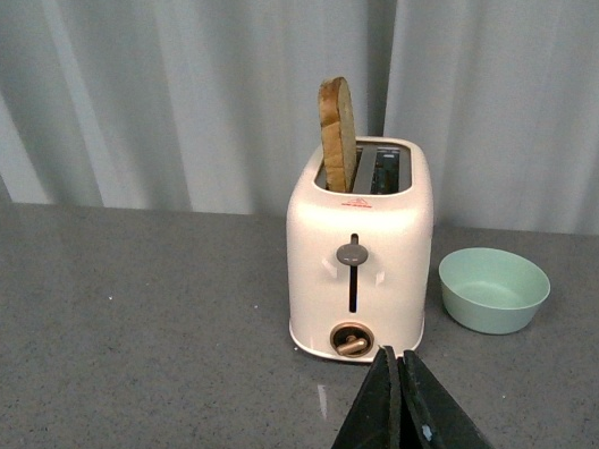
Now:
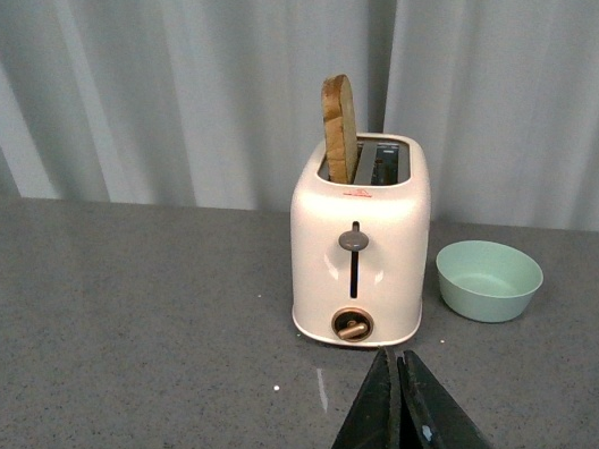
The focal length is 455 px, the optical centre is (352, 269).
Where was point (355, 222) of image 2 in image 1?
[354, 234]
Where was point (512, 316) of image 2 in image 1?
[518, 328]
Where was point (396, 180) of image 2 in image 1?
[397, 188]
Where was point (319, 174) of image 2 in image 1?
[316, 182]
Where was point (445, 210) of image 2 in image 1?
[447, 213]
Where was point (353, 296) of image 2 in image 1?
[352, 311]
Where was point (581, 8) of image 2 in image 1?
[589, 5]
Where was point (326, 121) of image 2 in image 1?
[323, 127]
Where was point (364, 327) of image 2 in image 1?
[364, 342]
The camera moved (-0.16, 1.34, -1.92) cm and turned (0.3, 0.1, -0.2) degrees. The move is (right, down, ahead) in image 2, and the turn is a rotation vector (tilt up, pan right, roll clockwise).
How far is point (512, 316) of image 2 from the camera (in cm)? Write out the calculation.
In image 1: (518, 328)
Lens distortion: small
Corrected for the turn = (518, 328) rotated by (-0.3, -0.1, 0.2) degrees = (517, 331)
Parallax in y = 331 - 316 = 15 px
Pixels from centre = 331 - 269 = 62 px
Depth = (focal length * move down - pixels from centre * move ahead) / parallax = (455 * 1.34 - 62 * (-1.92)) / 15 = (609.7 - (-119.04)) / 15 = 728.74 / 15 = 48.6 cm
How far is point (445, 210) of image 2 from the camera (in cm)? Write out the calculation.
In image 1: (447, 213)
Lens distortion: small
Corrected for the turn = (447, 213) rotated by (-0.3, -0.1, 0.2) degrees = (446, 216)
Parallax in y = 216 - 210 = 6 px, too small to triangulate
Depth by eye: about 72.6 cm
